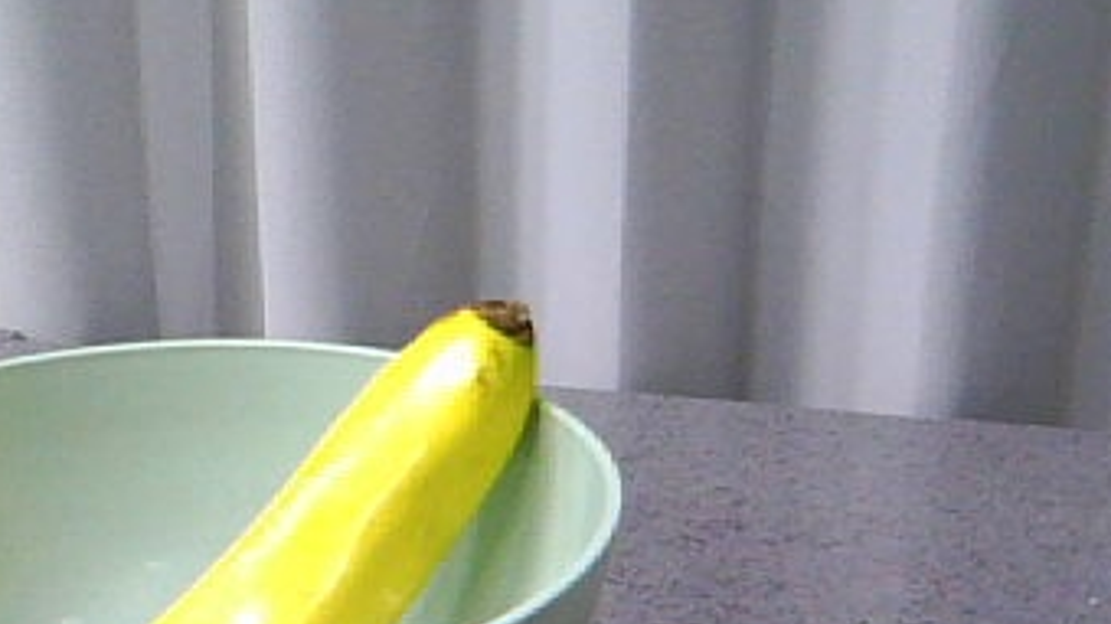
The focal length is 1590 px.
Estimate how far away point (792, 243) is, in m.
0.692
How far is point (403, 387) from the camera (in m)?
0.385
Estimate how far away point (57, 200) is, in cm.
74.9
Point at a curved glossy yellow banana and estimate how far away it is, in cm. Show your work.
Pixel: (331, 566)
Edge pixels: (276, 498), (396, 618)
Apparent size = √((396 − 276)² + (618 − 498)²) = 170 px
Actual size ≈ 4.0 cm
Depth = focal length × actual size ÷ apparent size = 1590 × 4.0 ÷ 170 = 37.4 cm
